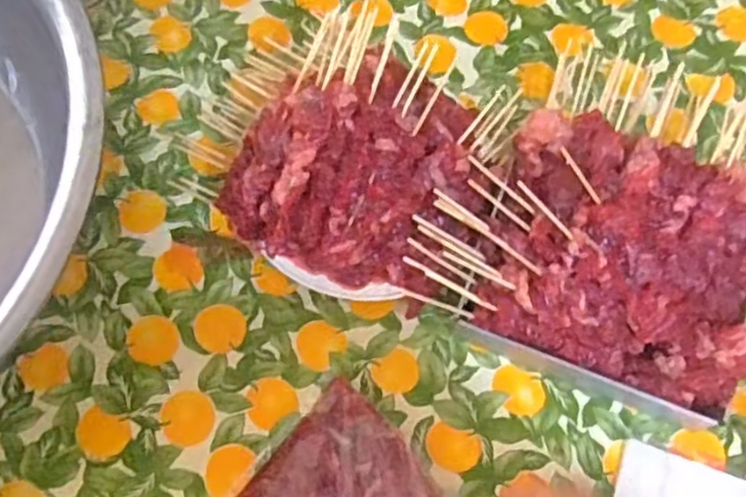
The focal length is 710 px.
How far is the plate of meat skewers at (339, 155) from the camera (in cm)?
64.8
